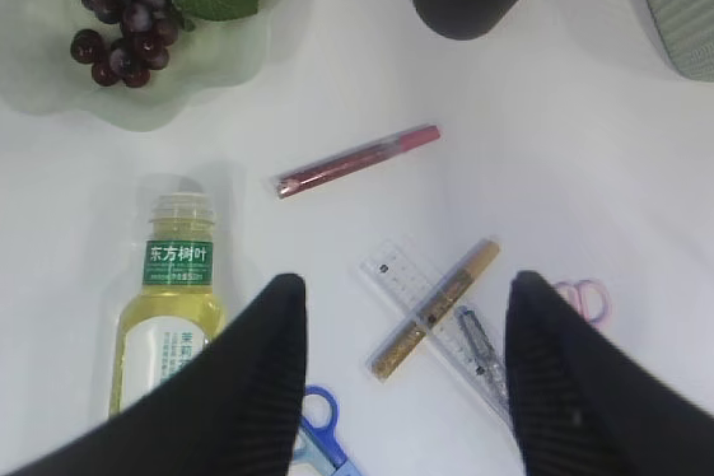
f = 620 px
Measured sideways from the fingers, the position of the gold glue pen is 0.9 inches right.
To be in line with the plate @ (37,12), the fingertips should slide 10.1 inches left.
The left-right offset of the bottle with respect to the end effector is 5.2 inches left.
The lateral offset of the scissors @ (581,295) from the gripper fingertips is 5.5 inches right.
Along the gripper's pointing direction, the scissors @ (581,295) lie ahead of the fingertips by 12.6 inches.
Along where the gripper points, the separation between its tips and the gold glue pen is 11.2 inches.
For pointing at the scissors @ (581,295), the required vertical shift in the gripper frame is down.
